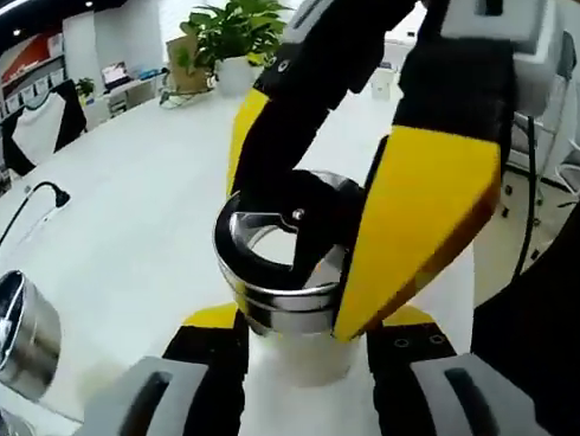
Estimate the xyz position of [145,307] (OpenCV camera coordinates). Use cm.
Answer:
(-12.9, 8.1, 18.4)

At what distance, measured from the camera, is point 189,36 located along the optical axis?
0.676 meters

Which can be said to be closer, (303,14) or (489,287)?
(303,14)

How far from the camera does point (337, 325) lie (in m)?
0.049

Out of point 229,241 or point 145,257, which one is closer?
point 229,241

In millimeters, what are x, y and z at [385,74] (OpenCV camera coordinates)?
(266, -405, 583)

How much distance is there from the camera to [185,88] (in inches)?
31.49

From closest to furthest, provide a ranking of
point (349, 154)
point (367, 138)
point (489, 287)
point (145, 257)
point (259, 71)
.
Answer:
point (145, 257) < point (349, 154) < point (367, 138) < point (259, 71) < point (489, 287)

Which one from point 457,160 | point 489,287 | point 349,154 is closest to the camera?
point 457,160

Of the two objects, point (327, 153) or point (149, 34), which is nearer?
point (327, 153)

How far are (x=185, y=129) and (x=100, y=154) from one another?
25.1cm

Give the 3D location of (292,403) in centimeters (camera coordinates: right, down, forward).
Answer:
(-0.1, 11.8, 12.6)

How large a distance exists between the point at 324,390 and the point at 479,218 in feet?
0.483

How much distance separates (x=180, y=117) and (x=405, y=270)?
71.6 cm

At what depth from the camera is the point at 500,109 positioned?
0.028m

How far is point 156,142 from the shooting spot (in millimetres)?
475

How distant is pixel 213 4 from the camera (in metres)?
2.111

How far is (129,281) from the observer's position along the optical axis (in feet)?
0.672

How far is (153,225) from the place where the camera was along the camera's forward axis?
0.875 ft

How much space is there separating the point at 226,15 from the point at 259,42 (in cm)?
15.1

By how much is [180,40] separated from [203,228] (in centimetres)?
90.5

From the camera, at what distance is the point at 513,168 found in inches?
60.17

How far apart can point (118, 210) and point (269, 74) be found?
321mm
